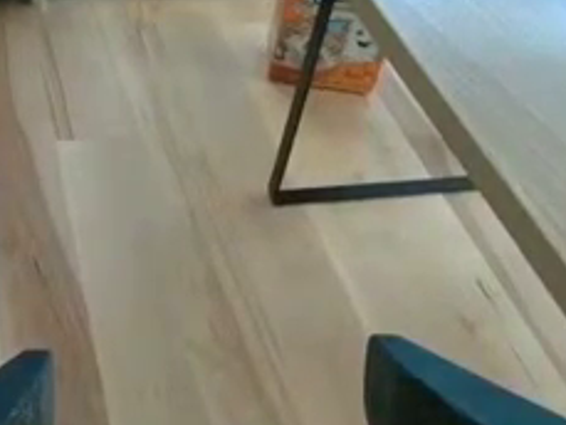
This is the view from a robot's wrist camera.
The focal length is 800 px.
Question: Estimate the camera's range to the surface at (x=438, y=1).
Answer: 14.1 inches

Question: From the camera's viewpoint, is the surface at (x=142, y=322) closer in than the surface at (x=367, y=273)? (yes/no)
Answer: yes

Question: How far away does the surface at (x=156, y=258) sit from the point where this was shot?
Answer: 16.3 inches

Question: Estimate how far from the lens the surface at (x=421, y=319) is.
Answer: 16.7 inches

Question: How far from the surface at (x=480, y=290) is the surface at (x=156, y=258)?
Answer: 6.9 inches

